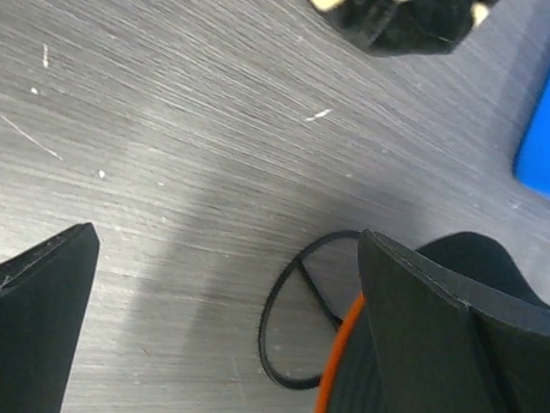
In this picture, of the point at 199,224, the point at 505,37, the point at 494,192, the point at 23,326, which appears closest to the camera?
the point at 23,326

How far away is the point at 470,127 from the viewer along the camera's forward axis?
1.504 feet

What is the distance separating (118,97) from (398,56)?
0.228 metres

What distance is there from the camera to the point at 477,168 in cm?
48.8

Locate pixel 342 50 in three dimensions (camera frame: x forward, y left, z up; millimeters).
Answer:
(332, -48, 111)

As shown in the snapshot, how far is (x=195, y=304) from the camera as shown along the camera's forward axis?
0.316 metres

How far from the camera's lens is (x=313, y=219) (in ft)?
1.191

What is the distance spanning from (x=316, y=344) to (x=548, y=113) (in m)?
0.335

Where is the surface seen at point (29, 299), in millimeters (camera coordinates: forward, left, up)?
(99, 54, -21)

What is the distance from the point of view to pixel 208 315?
1.069ft

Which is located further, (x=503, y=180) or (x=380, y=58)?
(x=503, y=180)

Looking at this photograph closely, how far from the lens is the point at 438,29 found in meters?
0.334

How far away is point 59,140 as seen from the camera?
0.231m

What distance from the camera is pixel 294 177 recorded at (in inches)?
13.33

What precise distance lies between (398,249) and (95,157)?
0.585 ft

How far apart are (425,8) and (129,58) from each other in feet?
0.667

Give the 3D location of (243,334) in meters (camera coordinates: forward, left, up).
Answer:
(0.352, 0.024, -0.095)

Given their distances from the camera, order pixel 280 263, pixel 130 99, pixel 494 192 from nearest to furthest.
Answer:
pixel 130 99, pixel 280 263, pixel 494 192

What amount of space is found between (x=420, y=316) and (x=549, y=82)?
19.57 inches

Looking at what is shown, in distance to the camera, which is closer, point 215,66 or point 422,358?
point 422,358

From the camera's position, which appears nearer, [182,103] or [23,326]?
[23,326]

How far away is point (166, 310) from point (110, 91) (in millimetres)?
144

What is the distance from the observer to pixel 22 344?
95 millimetres
